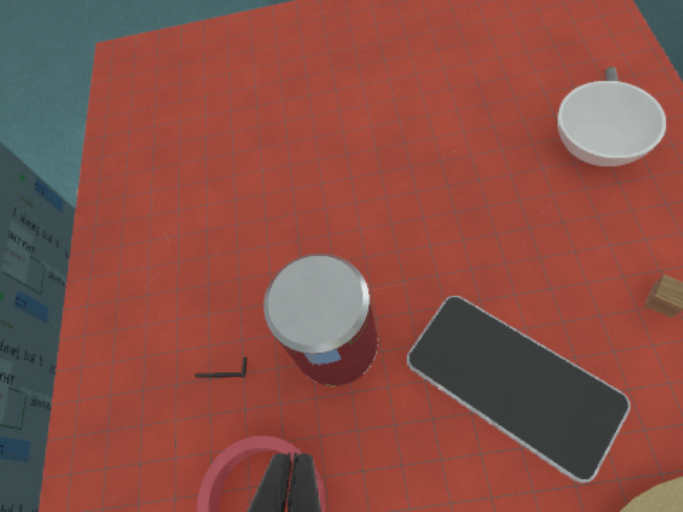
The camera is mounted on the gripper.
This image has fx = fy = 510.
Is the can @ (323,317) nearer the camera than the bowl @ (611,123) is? Yes.
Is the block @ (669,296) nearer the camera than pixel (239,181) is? Yes.
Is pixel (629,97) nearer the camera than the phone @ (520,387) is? No.
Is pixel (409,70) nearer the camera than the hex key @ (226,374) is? No.
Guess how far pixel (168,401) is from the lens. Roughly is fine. Close to 44 centimetres.
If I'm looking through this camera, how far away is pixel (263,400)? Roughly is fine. That's 43 centimetres.
